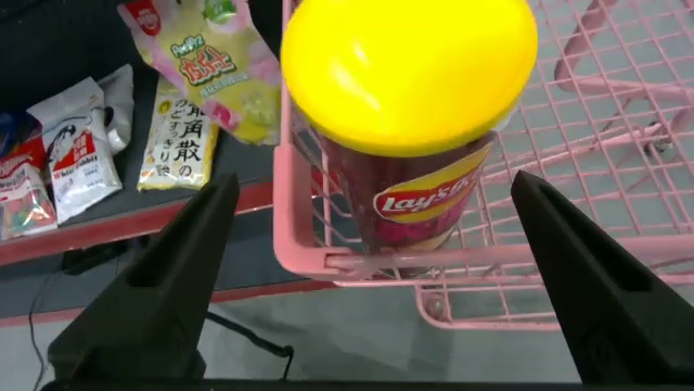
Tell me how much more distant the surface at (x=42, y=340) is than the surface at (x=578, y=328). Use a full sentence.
The depth of the surface at (x=42, y=340) exceeds that of the surface at (x=578, y=328) by 101.0 cm.

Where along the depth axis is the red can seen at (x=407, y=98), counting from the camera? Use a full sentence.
The red can seen at (x=407, y=98) appears at a camera distance of 8.8 cm.

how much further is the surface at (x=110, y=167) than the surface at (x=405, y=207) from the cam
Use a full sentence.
The surface at (x=110, y=167) is farther from the camera than the surface at (x=405, y=207) by 43.9 cm.

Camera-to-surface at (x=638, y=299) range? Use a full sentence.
The surface at (x=638, y=299) sits 7.4 cm from the camera.

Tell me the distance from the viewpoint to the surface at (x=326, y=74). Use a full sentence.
The depth at the surface at (x=326, y=74) is 9.3 cm.

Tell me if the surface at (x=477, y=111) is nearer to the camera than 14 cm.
Yep

